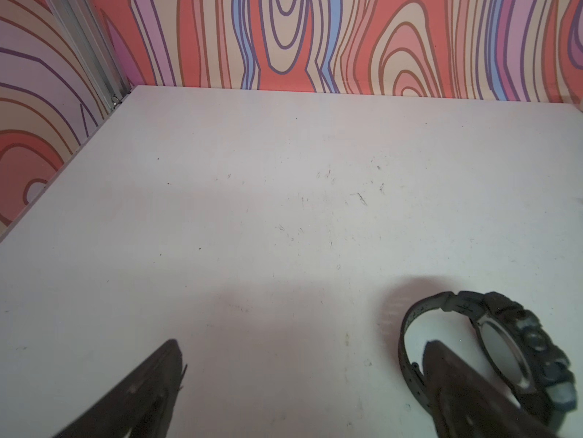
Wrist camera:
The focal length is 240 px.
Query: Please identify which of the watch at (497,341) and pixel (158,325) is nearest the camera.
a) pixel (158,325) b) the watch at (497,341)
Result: b
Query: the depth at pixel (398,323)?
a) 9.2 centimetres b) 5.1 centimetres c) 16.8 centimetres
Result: c
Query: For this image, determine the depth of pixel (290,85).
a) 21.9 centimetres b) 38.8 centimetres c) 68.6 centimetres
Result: b
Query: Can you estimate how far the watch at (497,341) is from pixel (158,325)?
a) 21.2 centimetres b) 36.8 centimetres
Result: a
